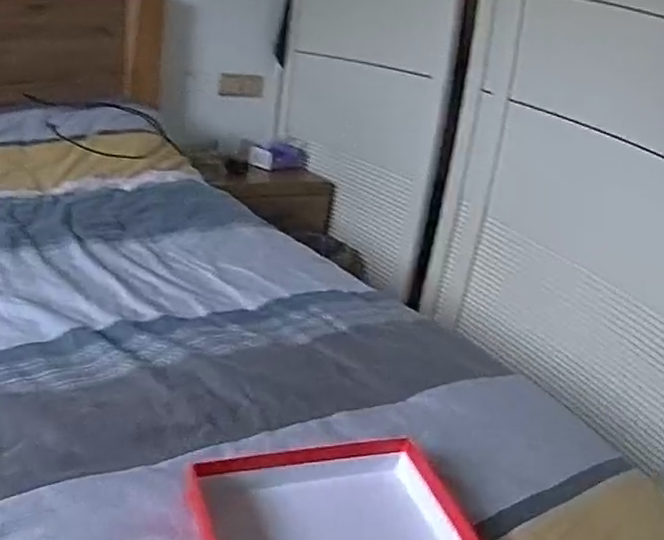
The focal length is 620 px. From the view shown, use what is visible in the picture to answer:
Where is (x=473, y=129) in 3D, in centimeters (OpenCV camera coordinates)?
(37.7, -38.3, 157.5)

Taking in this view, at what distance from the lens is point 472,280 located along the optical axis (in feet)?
5.321

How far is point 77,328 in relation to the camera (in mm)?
691

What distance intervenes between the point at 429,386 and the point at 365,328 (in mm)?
138

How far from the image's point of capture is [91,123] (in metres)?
1.513

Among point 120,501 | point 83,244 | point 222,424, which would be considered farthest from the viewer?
point 83,244

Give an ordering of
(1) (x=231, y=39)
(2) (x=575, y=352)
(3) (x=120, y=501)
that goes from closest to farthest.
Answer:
(3) (x=120, y=501)
(2) (x=575, y=352)
(1) (x=231, y=39)

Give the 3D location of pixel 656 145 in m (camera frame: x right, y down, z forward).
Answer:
(0.685, -0.302, 1.155)

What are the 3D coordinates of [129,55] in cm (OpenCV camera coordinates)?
(-58.6, -70.0, 177.1)

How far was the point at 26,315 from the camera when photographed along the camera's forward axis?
0.709 meters

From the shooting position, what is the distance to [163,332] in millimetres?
718

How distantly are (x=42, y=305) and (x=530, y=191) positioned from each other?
3.733ft

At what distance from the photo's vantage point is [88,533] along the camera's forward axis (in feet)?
1.343

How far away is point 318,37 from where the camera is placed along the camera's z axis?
201.3cm

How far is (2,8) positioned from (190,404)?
4.966 feet

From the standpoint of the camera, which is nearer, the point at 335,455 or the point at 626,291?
the point at 335,455

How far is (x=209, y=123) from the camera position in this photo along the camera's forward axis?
210.5cm

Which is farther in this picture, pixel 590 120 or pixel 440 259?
pixel 440 259

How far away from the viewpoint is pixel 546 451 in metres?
0.629

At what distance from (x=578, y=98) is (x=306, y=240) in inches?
38.60

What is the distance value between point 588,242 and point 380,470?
985mm

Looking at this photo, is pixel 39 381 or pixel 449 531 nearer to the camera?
pixel 449 531

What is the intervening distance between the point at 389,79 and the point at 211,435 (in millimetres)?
1459
